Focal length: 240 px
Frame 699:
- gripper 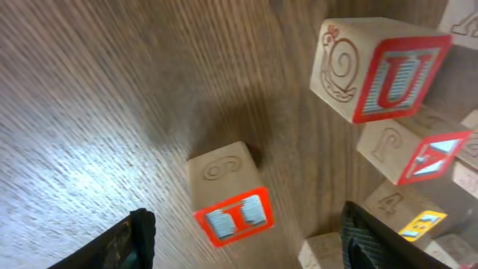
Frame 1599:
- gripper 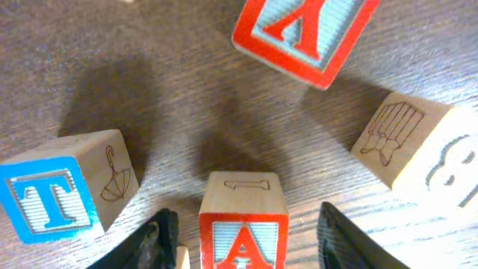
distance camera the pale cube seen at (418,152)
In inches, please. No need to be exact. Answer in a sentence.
The pale cube seen at (418,152) sits about 3 inches away.
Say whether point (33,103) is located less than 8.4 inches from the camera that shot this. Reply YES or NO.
YES.
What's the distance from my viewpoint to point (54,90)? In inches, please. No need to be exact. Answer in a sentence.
I'd estimate 4 inches.
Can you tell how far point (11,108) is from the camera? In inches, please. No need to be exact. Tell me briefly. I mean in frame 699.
Somewhere near 3 inches.
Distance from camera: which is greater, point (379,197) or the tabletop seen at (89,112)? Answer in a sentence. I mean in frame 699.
That's point (379,197).
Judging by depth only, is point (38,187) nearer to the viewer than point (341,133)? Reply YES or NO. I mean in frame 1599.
YES.
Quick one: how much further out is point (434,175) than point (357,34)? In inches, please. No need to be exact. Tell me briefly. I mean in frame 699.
Close to 2 inches.
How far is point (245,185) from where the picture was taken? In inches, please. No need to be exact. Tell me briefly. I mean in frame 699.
Roughly 4 inches.
